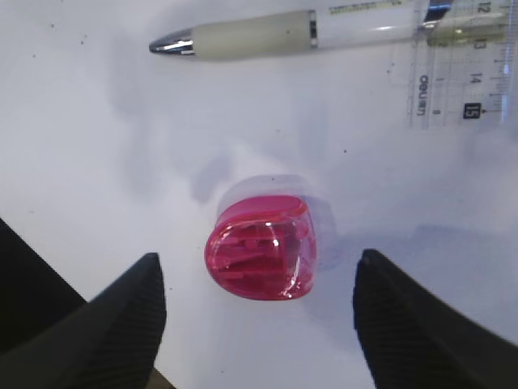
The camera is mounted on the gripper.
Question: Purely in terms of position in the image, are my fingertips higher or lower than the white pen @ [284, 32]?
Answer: lower

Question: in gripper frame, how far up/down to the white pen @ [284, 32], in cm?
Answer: up by 6.3

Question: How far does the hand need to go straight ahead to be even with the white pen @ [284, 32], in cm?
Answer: 3.4

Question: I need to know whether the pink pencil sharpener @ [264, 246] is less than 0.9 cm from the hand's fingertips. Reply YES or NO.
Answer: NO

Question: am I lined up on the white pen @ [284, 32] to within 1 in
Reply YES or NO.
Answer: NO

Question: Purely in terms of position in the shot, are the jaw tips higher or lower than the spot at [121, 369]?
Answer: higher

